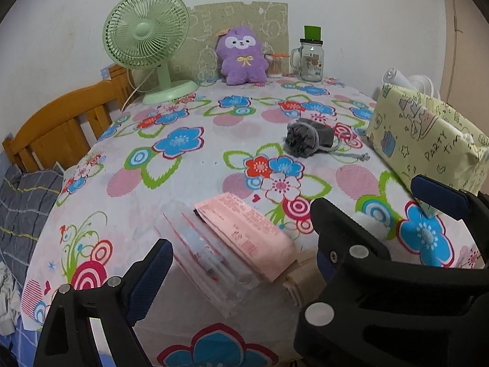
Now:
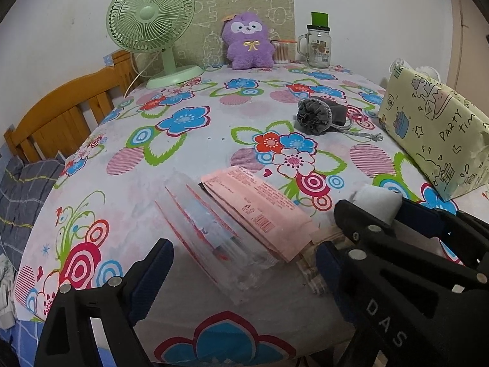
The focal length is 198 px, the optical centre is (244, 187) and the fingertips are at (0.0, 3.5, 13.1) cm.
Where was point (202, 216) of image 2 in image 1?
[195, 242]
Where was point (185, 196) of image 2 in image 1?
[180, 223]
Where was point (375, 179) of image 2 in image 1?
[359, 201]
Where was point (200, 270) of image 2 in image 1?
[195, 288]
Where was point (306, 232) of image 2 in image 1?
[288, 255]
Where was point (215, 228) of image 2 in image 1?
[207, 253]
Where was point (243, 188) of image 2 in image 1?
[232, 216]
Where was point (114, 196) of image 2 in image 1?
[115, 218]
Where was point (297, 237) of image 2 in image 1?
[280, 261]
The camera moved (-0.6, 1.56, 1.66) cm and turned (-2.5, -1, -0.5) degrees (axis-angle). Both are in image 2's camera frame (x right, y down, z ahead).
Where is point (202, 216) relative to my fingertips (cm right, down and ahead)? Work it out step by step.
In image 1: (195, 242)
Lens distortion: too large to triangulate
Estimated depth: about 12.3 cm
Right of the camera = (x - centre x) * depth / focal length = (202 - 244) * 12.3 / 198 = -2.6 cm
Down from the camera = (y - centre y) * depth / focal length = (216 - 187) * 12.3 / 198 = 1.8 cm
Offset = (right, down, depth) - fingertips = (-2.6, 1.8, 12.3) - (0.0, 3.5, 13.1) = (-2.6, -1.7, -0.8) cm
Is that point where the fingertips would close? maybe
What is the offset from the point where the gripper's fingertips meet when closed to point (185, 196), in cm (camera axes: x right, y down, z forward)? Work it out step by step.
In image 1: (180, 223)
Lens distortion: too large to triangulate
Estimated depth: about 13.6 cm
Right of the camera: about -4.2 cm
Down from the camera: about 0.7 cm
Offset = (right, down, depth) - fingertips = (-4.2, 0.7, 13.6) - (0.0, 3.5, 13.1) = (-4.2, -2.8, 0.5) cm
Is that point where the fingertips would close? no
